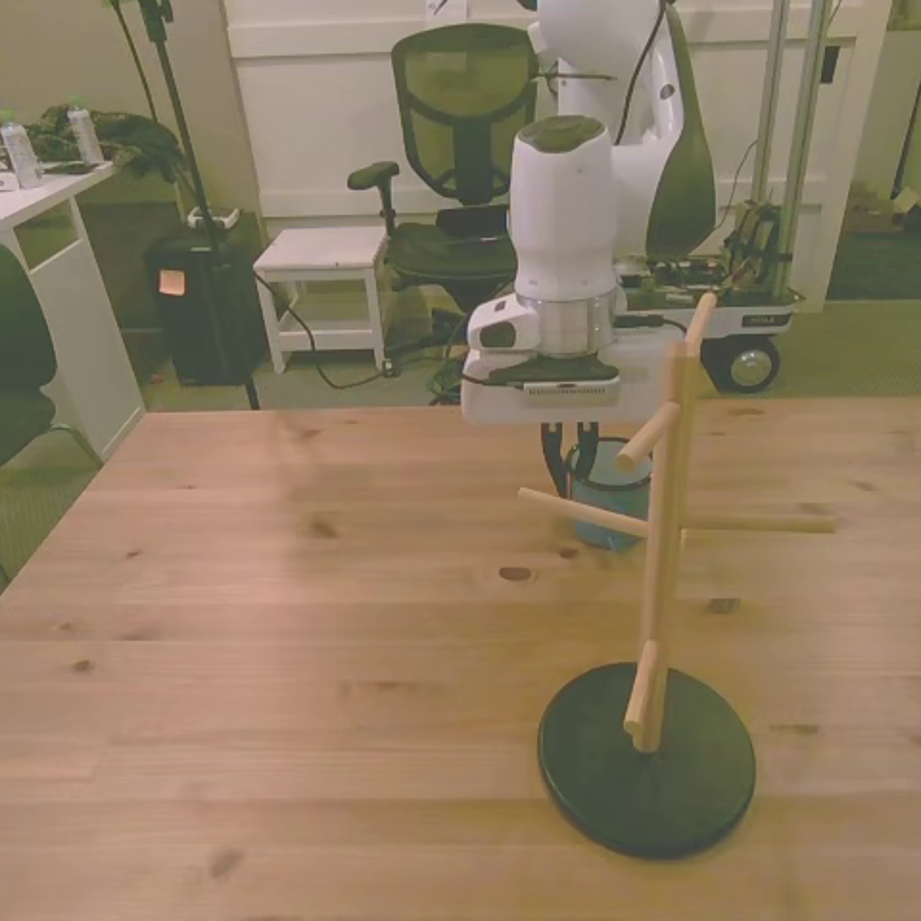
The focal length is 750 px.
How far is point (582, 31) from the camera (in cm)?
72.5
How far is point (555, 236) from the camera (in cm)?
59.1
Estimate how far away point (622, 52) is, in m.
0.722
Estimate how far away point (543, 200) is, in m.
0.581
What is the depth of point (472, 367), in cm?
67.7
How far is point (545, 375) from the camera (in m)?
0.681
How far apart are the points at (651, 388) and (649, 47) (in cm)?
31.8
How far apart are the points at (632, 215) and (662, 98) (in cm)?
12.5
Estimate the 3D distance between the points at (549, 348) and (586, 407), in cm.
7.8
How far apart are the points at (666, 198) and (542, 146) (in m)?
0.131
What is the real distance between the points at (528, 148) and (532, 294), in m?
0.112
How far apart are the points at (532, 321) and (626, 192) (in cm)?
13.9
